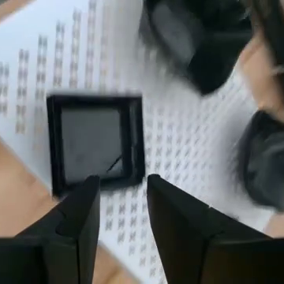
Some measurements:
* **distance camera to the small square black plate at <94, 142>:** 15.7 cm.
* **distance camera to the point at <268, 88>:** 57.0 cm.
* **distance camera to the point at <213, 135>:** 25.6 cm.
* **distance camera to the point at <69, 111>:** 14.7 cm.
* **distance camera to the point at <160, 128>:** 21.4 cm.
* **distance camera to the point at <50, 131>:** 14.2 cm.
